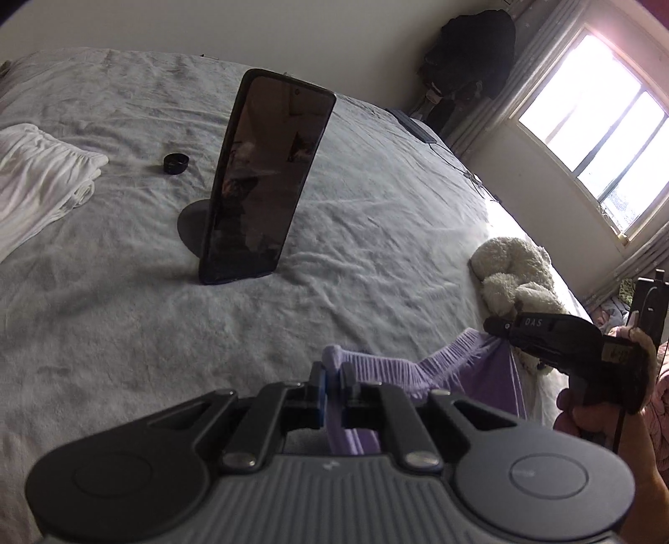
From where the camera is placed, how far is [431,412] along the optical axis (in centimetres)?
8.5

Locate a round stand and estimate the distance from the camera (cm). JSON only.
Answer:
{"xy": [193, 227], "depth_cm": 25.7}

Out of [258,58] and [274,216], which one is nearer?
[274,216]

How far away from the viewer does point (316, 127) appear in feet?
0.671

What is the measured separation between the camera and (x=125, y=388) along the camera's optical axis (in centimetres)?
14.9

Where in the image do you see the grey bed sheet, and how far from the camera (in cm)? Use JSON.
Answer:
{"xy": [376, 234], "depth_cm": 40.7}

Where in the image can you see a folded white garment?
(34,176)

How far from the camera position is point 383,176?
584 mm

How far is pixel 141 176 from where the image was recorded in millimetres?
257

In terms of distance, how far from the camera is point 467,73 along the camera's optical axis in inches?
65.42

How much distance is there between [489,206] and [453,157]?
1.508 feet

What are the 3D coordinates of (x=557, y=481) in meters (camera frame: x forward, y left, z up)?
(0.043, -0.047, -0.039)

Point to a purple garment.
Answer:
[402, 370]

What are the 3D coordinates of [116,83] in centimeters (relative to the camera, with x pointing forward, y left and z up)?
(33.5, 35.2, 34.8)

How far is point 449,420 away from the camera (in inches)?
2.89

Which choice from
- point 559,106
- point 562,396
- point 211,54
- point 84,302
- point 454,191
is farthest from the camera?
point 559,106

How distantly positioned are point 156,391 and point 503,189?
2.607 metres

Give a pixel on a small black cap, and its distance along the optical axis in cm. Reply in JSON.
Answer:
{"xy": [176, 163], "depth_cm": 27.9}

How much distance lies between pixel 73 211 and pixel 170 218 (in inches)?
3.66

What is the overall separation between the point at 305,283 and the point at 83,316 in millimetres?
188

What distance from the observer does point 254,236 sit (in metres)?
0.238

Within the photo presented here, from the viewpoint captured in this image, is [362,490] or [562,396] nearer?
[362,490]
